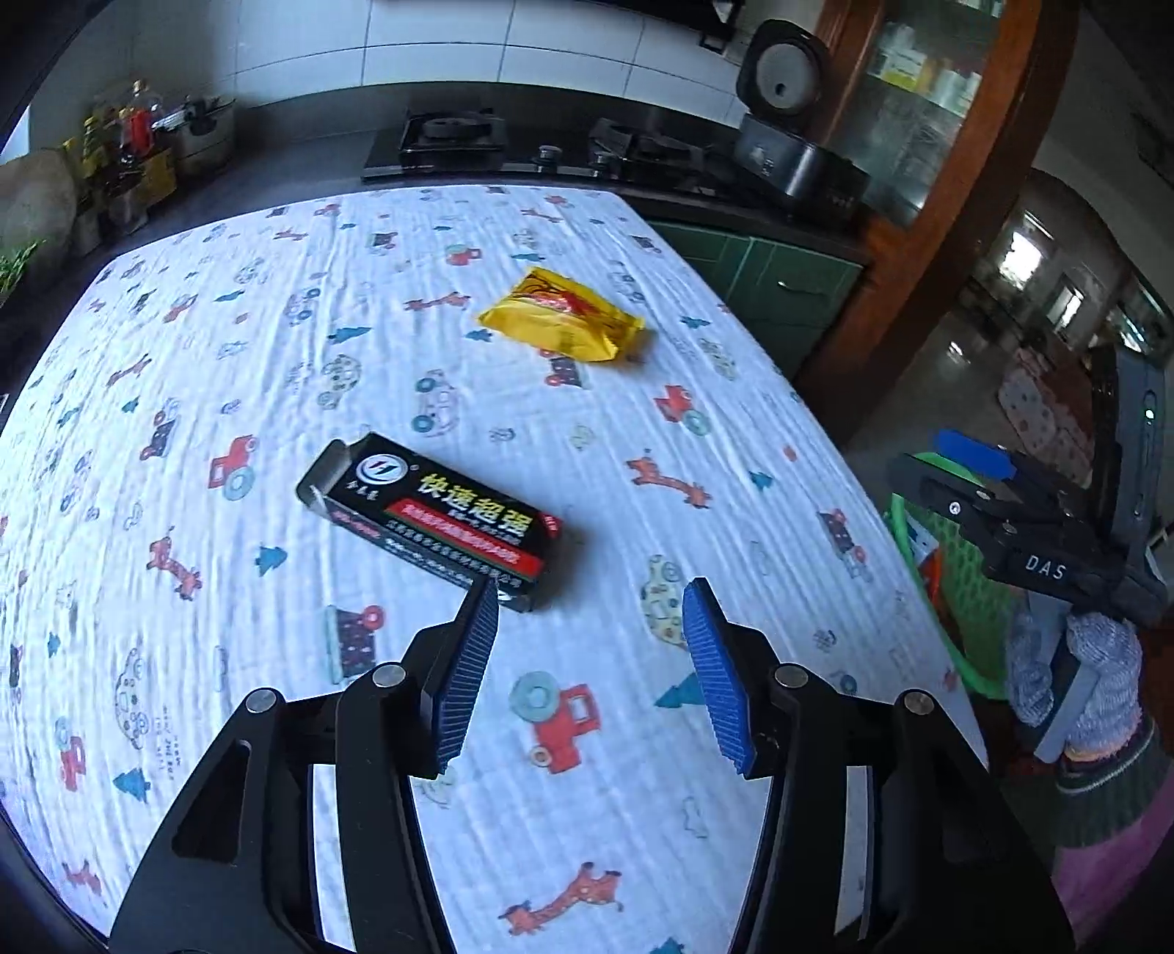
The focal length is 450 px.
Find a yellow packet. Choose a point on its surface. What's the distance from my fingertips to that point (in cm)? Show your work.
Where the fingertips would meet: at (590, 591), depth ≈ 13.1 cm
Yellow packet: at (548, 310), depth ≈ 27.6 cm
Forward = object depth - fingertip depth = 27.6 - 13.1 = 14.5 cm
Right of the fingertips ≈ -2.7 cm
Down from the fingertips ≈ -13.9 cm
Straight-line distance = √(forward² + right² + down²) = √(14.5² + (-2.7)² + (-13.9)²) = 20.3 cm
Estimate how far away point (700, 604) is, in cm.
10.0
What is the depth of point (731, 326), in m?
0.390
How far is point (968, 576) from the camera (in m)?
0.408
